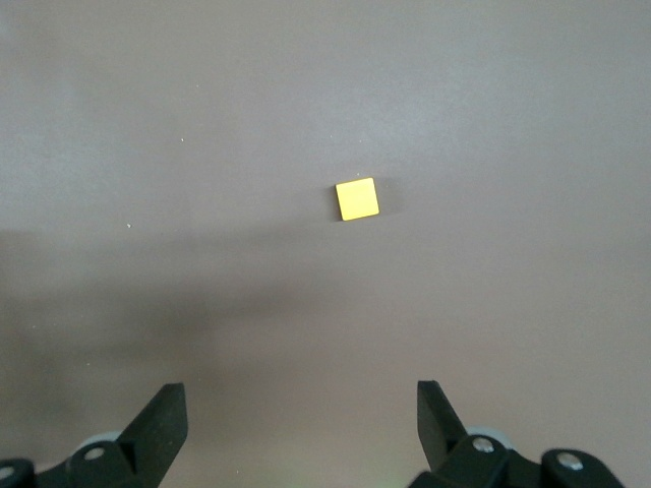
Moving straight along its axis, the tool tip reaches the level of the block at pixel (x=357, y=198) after 15.1 inches.
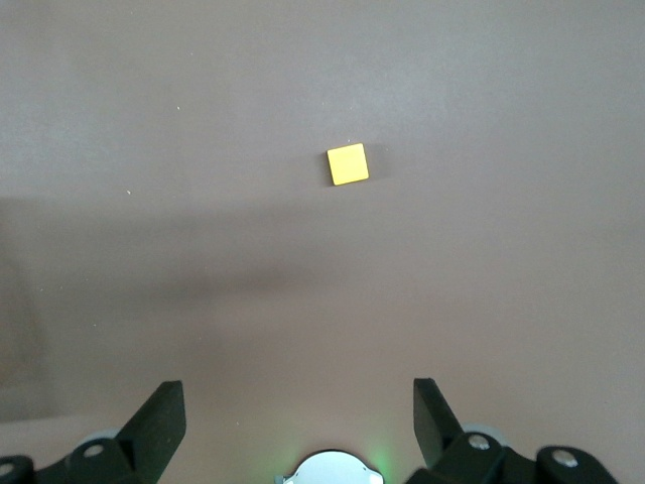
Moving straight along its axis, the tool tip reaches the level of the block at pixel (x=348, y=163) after 16.0 inches.
